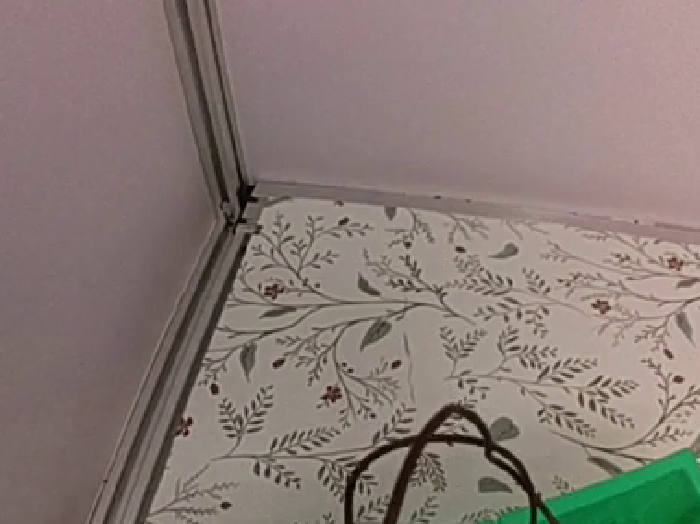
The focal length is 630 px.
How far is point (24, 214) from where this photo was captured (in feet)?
1.08

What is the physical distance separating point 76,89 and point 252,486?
278 millimetres

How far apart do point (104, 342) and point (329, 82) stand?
0.28 m

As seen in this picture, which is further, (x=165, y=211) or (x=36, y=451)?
(x=165, y=211)

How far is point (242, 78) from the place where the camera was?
0.53 metres

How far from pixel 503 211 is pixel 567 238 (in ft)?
0.21

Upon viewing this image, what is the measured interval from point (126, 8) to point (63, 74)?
0.279 ft

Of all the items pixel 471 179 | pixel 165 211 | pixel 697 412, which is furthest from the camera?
pixel 471 179

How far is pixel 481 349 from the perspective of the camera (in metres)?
0.45

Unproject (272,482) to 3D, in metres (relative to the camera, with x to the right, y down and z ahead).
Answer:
(-0.051, 0.142, 0.389)

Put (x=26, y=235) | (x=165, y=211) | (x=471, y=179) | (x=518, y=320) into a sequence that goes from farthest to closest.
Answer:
1. (x=471, y=179)
2. (x=165, y=211)
3. (x=518, y=320)
4. (x=26, y=235)

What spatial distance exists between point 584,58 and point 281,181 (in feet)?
0.99

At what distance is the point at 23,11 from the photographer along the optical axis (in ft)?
0.98

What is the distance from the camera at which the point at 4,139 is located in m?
0.30

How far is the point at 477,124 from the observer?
516 mm

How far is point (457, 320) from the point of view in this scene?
1.541ft

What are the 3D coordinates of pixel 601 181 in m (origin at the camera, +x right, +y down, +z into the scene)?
(0.224, -0.074, 0.532)

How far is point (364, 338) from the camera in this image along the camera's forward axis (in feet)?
1.52

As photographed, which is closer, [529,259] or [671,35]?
[671,35]

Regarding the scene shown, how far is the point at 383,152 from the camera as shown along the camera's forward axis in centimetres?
55.8

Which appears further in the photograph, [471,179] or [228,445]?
[471,179]

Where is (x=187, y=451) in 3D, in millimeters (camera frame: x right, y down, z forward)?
(-111, 128, 406)

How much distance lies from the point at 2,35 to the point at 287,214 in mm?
311
